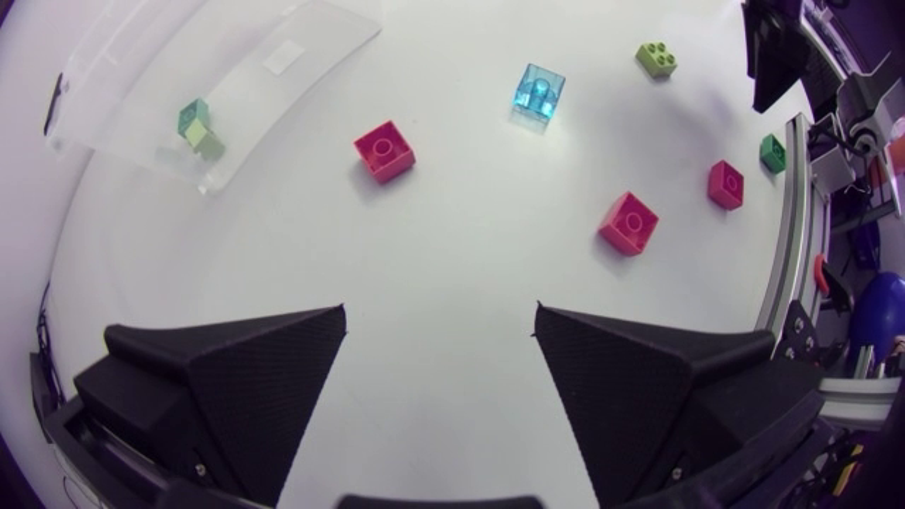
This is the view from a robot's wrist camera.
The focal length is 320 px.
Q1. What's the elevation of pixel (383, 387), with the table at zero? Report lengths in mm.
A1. 0

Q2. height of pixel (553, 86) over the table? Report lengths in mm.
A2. 21

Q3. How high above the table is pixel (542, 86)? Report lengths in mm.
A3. 21

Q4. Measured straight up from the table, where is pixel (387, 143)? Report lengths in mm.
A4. 20

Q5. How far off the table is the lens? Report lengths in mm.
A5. 213

